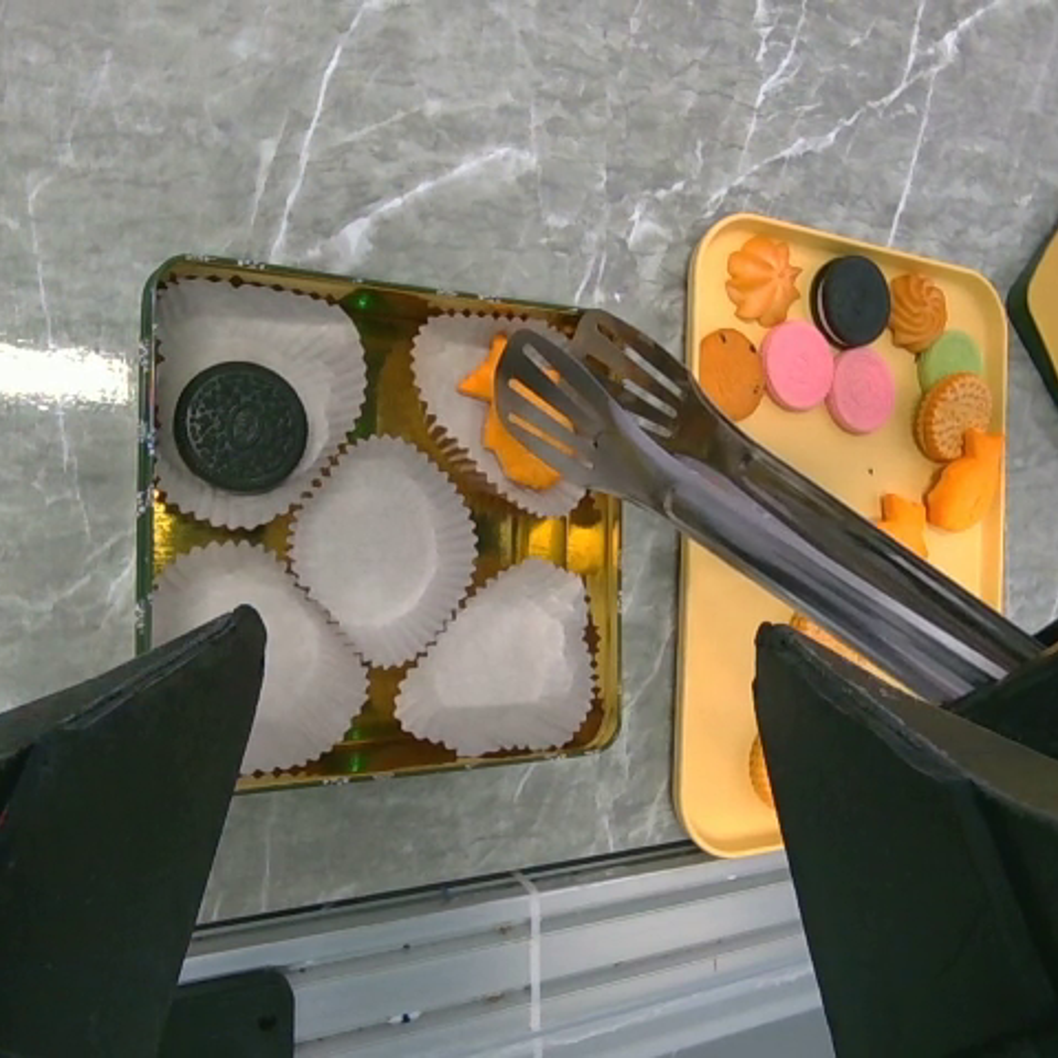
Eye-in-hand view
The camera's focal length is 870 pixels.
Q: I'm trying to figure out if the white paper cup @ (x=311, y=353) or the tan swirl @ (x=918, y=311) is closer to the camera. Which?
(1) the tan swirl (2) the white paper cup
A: (2)
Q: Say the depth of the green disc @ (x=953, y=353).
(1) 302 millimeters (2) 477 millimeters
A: (2)
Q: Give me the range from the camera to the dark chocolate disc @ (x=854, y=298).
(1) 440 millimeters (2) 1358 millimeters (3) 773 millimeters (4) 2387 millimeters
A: (1)
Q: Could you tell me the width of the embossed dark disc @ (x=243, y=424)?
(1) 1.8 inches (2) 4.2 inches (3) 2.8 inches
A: (1)
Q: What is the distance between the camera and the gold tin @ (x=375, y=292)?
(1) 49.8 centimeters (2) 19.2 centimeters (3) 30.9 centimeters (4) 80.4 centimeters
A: (3)
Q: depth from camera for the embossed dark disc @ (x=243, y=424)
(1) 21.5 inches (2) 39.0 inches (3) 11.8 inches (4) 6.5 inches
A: (3)
